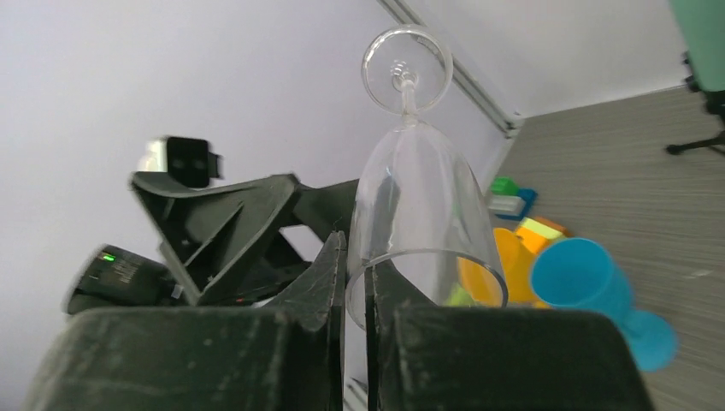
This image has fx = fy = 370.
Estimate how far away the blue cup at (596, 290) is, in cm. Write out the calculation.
Actual size: about 18.4 cm
Endpoints: (541, 252), (676, 346)
Apparent size = sqrt((676 - 541)^2 + (346 - 252)^2) = 165 px
Distance = focal length * actual size / apparent size = 370 * 18.4 / 165 = 41.3 cm
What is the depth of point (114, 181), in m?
0.592
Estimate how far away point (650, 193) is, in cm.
54.1
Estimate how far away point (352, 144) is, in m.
0.784
